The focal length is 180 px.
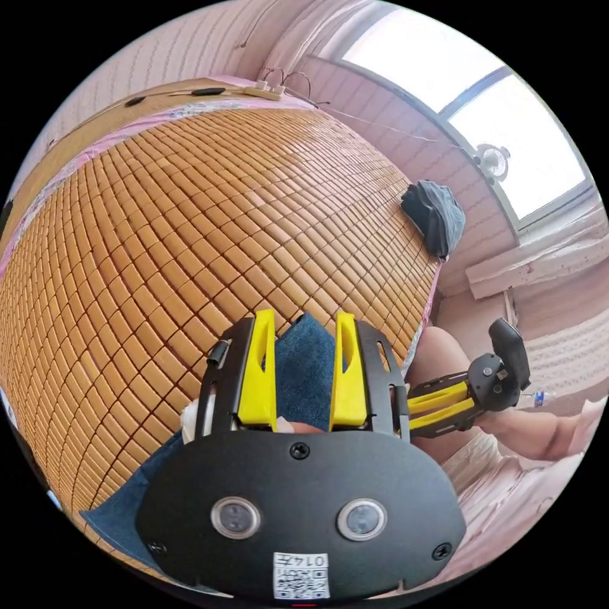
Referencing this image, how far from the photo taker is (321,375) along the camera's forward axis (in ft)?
0.546

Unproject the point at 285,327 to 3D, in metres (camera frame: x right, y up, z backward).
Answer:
(-0.024, -0.017, -0.178)

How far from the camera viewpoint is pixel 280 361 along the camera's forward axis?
156 mm

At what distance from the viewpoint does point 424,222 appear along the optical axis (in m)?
0.411

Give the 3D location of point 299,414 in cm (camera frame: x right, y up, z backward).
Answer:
(-0.8, -9.4, -14.6)

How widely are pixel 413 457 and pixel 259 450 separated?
0.168ft

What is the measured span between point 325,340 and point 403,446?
13.6 cm

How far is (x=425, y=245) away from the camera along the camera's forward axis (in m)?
0.387

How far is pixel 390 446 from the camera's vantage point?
0.045 metres

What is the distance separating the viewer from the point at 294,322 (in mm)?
180

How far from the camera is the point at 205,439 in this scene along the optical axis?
45 mm

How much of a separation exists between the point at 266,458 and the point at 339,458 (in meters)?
0.022

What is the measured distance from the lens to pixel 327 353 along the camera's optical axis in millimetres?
176

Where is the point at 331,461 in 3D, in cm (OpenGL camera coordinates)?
(0.7, -4.6, -4.2)

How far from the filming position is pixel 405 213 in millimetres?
401
